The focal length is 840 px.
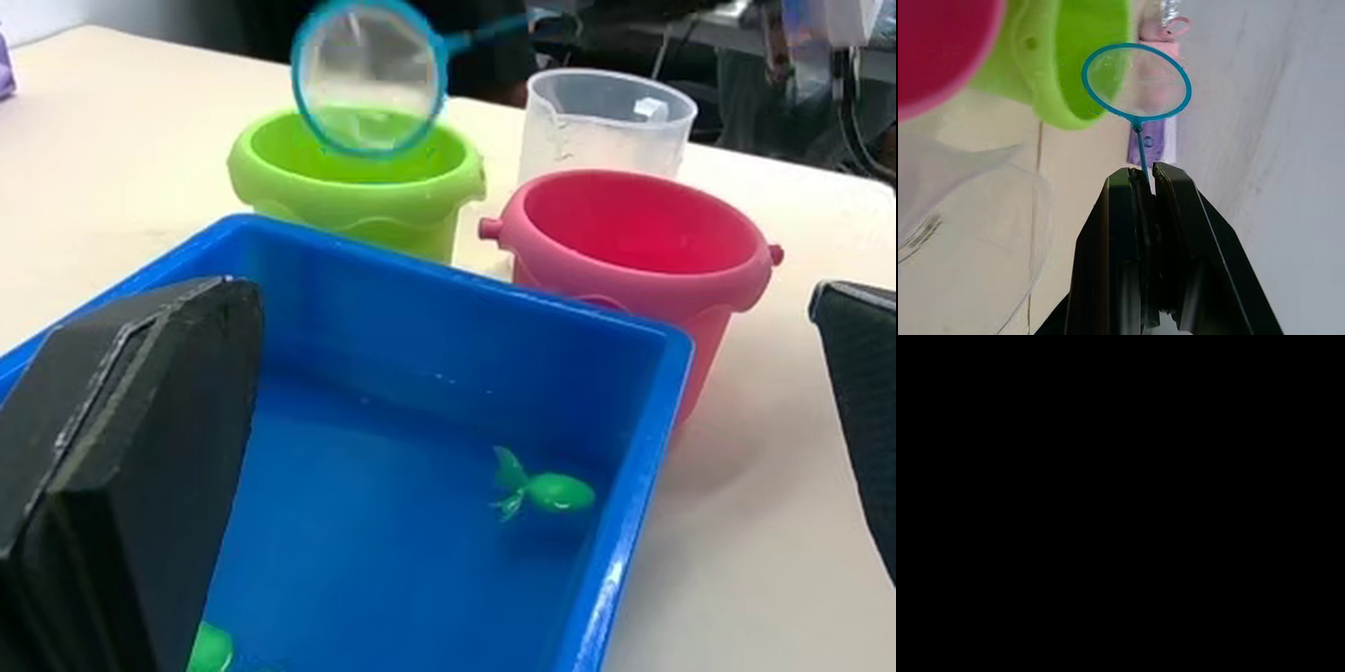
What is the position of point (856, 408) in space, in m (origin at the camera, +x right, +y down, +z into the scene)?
(0.044, 0.008, 0.087)

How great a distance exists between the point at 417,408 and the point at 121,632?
0.267 metres

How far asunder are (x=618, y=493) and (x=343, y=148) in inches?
8.76

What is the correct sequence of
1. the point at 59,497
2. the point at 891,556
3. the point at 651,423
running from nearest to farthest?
the point at 59,497
the point at 891,556
the point at 651,423

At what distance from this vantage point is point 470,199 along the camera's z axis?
0.363m

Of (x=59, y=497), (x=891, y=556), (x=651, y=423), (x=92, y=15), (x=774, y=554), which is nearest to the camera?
(x=59, y=497)

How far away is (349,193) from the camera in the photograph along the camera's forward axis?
1.108 ft

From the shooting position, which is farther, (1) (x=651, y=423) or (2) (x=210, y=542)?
(1) (x=651, y=423)

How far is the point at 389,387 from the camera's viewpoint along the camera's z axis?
0.333 meters

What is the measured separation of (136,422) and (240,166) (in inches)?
12.21

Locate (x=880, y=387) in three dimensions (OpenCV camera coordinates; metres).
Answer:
(0.044, 0.005, 0.082)

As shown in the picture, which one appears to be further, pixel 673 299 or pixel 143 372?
pixel 673 299

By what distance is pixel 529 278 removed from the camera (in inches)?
12.67

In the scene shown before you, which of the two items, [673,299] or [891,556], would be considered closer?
[891,556]

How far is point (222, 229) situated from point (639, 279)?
0.523 ft

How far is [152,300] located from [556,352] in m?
0.231

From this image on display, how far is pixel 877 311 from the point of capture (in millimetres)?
82

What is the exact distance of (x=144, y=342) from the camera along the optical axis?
0.232 feet

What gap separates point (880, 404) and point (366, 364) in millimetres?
264

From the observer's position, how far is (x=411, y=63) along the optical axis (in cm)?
36.9

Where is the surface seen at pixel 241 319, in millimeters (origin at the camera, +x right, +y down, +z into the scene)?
(-23, -2, 93)

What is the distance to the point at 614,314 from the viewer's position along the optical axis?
0.965 feet

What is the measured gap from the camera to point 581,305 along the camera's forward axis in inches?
11.67
